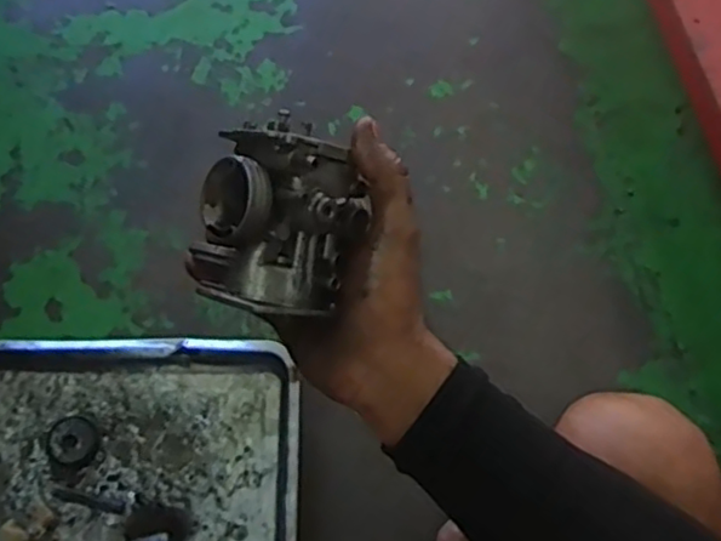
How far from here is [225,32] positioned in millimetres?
1092

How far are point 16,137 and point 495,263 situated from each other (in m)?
0.652

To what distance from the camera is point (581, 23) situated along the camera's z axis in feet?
3.625

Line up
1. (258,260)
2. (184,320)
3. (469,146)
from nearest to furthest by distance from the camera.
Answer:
(258,260), (184,320), (469,146)

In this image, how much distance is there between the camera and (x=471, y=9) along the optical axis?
1120mm

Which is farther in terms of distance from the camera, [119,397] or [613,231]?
[613,231]

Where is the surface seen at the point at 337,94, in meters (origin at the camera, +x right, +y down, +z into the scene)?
(-0.031, -0.241, 1.044)

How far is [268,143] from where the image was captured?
37.5 centimetres

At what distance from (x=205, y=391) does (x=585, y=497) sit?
57.3 centimetres

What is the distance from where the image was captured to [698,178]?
1.007 m

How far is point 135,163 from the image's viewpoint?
1.003 m

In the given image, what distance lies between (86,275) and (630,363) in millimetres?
670

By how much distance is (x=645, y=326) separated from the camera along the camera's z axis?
930mm

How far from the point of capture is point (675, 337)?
36.16 inches

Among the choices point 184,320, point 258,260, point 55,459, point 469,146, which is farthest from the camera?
point 469,146

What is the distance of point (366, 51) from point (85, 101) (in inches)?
15.46

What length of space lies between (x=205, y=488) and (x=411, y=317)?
538mm

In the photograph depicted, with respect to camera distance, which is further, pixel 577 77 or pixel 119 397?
pixel 577 77

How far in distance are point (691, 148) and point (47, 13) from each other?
2.997ft

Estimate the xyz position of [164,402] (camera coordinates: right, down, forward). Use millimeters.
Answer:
(-224, 150, 870)

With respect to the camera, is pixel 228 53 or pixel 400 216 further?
pixel 228 53

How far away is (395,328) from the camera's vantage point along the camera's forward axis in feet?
1.255

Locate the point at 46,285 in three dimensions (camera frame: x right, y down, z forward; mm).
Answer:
(-386, 19, 937)
